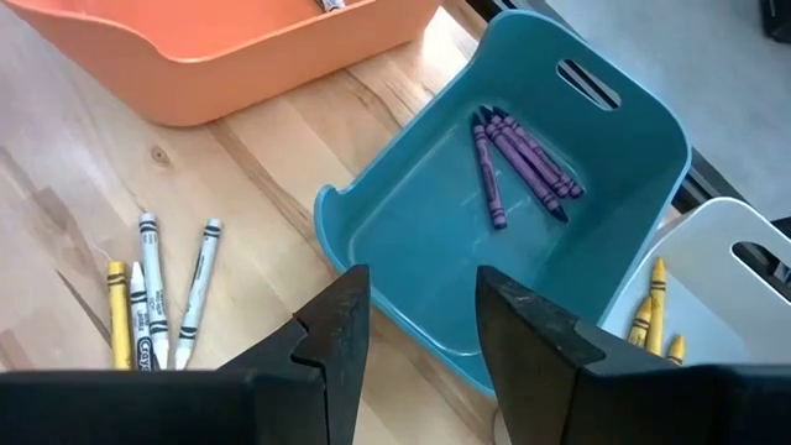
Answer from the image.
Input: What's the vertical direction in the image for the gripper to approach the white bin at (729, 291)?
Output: down
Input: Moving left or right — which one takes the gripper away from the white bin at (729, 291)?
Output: left
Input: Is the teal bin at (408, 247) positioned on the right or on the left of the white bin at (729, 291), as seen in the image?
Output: left
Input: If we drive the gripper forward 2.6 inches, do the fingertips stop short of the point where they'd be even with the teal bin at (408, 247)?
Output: yes
